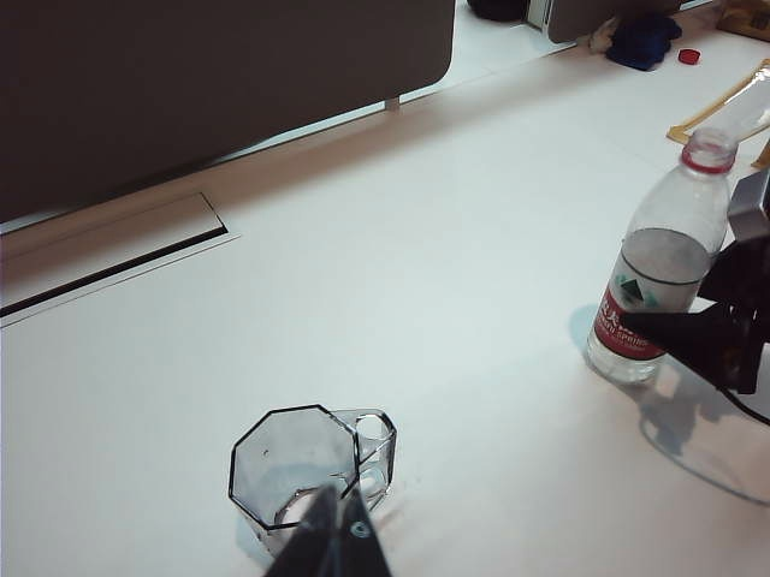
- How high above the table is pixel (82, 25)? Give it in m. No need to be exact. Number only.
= 0.21
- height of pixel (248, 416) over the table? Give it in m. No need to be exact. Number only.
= 0.00
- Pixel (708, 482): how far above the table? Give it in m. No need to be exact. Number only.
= 0.00
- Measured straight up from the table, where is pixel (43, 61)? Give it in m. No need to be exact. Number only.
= 0.19
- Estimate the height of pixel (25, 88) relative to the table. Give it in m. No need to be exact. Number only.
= 0.16
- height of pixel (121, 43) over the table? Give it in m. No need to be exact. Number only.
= 0.18
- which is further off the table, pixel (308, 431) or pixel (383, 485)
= pixel (308, 431)
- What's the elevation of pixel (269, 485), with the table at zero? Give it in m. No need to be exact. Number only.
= 0.04
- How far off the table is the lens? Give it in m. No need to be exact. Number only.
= 0.41
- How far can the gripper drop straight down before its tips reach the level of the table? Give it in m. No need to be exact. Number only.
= 0.32
